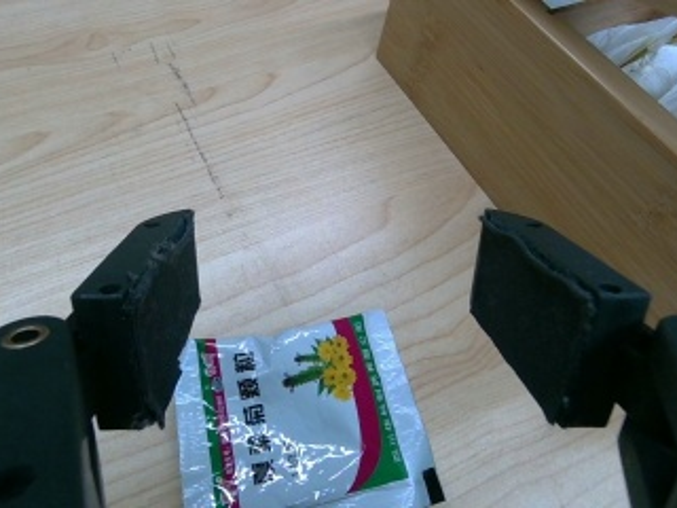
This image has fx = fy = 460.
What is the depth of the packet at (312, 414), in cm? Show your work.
True span ≈ 8.0 cm
Edges: (179, 424), (415, 407)
Apparent span = √((415 - 179)² + (424 - 407)²) = 237 px
Distance = focal length · true span / apparent span = 460 · 8.0 / 237 = 15.5 cm
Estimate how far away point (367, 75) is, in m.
0.25
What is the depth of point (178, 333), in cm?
9.4
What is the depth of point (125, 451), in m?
0.15
